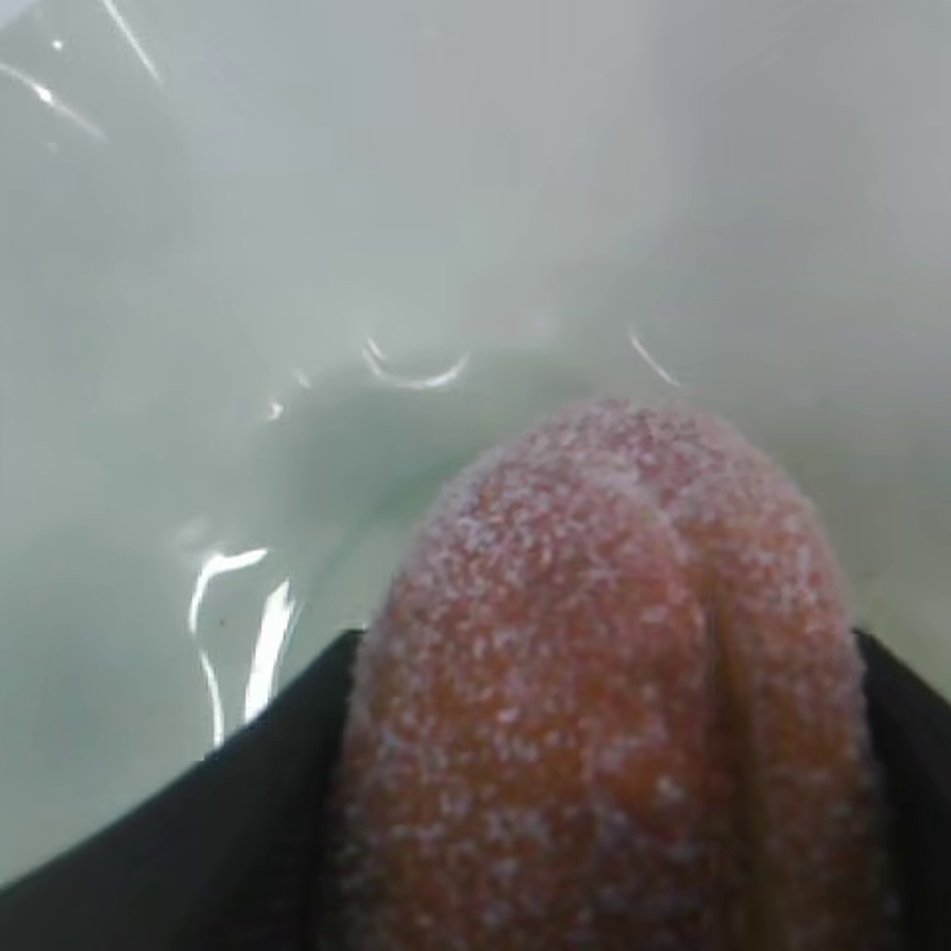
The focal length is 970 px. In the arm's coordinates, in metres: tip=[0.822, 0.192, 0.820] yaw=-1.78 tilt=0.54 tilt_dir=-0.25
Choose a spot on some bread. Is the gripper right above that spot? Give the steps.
Bread: pixel (605, 694)
Spot straight below the gripper: (604, 699)
Offset right in the image: about -0.002 m
Offset up in the image: about 0.004 m
Image right, in the arm's axes = (cos(yaw), sin(yaw)) = (cos(-1.78), sin(-1.78)) = (-0.208, -0.978)
Image up, in the arm's axes = (-sin(yaw), cos(yaw)) = (0.978, -0.208)
Move = offset right * image right + offset up * image up = -0.002 * (-0.208, -0.978) + 0.004 * (0.978, -0.208) = (0.004, 0.001) m
Goal = tip + move = (0.822, 0.192) + (0.004, 0.001) = (0.826, 0.193) m
Distance to move = sqrt(0.004^2 + 0.001^2) = 0.004 m
Lined up (within 0.02 m)? 0.004 < 0.02, so yes
